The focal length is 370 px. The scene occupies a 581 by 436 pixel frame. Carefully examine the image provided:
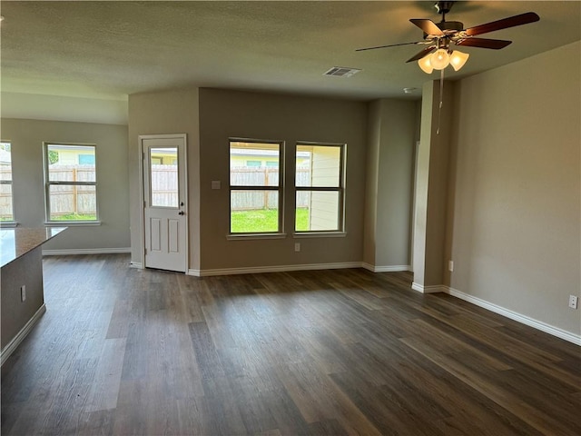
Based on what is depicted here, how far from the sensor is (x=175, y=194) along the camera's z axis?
5.22m

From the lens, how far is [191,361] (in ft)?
8.92

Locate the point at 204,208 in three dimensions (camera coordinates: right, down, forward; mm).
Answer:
(-1191, -132, 5117)

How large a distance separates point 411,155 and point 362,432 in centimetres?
442

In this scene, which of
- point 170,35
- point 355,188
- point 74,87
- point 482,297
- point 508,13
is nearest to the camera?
point 508,13

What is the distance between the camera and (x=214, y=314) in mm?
3678

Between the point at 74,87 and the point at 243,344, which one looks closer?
the point at 243,344

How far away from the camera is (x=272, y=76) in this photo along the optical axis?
4273 millimetres

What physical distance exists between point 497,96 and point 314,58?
1.96 meters

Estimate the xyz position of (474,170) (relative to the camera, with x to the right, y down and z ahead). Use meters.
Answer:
(2.07, -0.54, 4.15)

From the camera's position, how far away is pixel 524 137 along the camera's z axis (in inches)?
140

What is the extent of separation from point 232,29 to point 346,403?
9.21 feet

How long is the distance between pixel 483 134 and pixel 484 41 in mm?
1781

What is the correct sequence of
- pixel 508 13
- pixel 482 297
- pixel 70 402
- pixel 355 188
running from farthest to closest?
pixel 355 188 > pixel 482 297 > pixel 508 13 > pixel 70 402

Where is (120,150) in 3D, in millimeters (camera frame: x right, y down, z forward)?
(-3102, -1233, 6719)

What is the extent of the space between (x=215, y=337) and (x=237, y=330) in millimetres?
230

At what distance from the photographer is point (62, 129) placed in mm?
6398

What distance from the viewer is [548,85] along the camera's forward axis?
332 centimetres

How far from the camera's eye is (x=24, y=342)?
2.95 metres

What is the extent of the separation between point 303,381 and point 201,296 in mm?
2116

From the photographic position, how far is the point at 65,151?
6.53m

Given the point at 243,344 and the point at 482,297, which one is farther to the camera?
the point at 482,297

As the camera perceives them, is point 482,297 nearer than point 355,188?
Yes
